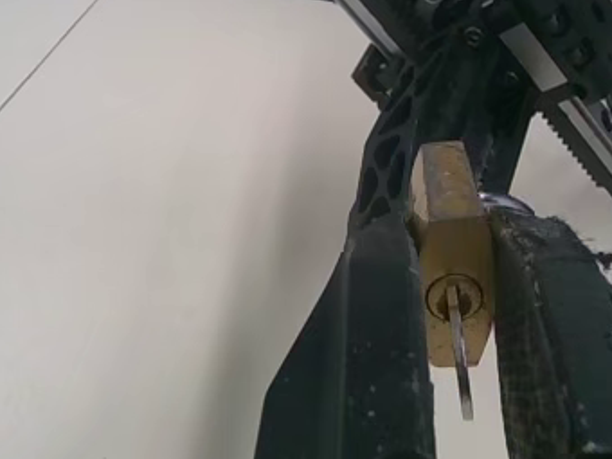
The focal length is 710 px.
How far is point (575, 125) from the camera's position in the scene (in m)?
0.160

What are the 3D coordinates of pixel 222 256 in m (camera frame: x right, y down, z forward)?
(-0.040, 0.013, 0.354)

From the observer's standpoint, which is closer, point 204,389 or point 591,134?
point 591,134

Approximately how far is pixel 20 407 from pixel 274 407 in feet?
0.803

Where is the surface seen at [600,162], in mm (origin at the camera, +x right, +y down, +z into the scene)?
(72, -16, 167)

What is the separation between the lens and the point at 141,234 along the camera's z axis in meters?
0.360

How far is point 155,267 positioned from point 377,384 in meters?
0.290

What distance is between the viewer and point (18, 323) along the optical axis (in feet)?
1.029

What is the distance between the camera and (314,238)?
37.0 cm

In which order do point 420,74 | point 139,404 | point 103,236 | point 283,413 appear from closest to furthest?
point 283,413, point 420,74, point 139,404, point 103,236

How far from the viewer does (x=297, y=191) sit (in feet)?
1.303

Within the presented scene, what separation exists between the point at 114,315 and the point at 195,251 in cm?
5.2

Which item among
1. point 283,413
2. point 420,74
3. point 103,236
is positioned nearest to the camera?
point 283,413

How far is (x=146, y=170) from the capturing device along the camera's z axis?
396mm

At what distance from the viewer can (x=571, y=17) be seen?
0.477 feet

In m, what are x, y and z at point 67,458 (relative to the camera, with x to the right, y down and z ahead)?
(-0.084, 0.081, 0.272)

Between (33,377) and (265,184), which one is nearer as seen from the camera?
(33,377)

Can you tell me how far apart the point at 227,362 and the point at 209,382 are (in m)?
0.012

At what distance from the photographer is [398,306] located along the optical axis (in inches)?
2.81

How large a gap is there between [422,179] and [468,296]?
0.80 inches

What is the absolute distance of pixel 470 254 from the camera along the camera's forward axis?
0.313ft

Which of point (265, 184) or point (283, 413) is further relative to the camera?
point (265, 184)

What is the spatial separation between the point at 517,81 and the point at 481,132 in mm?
15
